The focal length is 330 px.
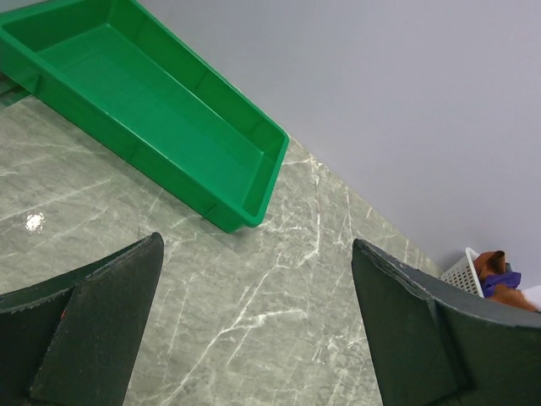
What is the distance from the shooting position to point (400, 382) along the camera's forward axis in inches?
3.72

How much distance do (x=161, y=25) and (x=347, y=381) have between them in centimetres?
62.7

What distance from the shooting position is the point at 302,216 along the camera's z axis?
0.624 metres

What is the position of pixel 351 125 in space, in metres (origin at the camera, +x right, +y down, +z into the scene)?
(0.176, -0.171, 0.709)

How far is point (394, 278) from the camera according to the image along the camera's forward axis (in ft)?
0.324

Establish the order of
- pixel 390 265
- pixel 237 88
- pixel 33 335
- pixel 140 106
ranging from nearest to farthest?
pixel 33 335
pixel 390 265
pixel 140 106
pixel 237 88

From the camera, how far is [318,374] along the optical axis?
1.509 ft

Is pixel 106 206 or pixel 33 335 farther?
pixel 106 206

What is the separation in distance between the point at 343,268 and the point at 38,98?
53.7cm

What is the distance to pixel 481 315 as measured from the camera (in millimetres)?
67

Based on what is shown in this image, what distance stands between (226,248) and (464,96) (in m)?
0.529

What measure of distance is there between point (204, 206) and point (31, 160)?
201 millimetres

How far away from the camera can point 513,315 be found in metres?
0.067

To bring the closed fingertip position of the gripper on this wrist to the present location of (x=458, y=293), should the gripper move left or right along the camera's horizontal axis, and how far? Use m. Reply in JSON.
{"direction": "right", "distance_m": 0.056}

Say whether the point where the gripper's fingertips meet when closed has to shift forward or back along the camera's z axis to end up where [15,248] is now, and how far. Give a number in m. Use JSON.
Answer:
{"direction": "forward", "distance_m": 0.156}

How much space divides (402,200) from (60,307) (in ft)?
2.696

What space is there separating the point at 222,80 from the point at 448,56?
40.3 centimetres

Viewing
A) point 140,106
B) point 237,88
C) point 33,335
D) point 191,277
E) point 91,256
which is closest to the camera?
point 33,335

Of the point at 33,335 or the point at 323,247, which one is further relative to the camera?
the point at 323,247

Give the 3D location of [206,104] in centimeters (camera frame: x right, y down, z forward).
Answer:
(-11.3, -18.2, 59.7)

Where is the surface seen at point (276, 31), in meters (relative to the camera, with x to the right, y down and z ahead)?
(0.014, -0.327, 0.620)

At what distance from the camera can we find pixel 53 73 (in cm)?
35.2

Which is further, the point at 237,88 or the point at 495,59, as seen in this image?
the point at 237,88

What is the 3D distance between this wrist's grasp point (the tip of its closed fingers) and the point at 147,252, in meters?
0.046

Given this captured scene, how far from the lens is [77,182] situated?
375 mm

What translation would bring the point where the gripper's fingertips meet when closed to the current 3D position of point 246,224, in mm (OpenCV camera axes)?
(-24, 8, 290)

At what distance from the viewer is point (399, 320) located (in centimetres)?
9.5
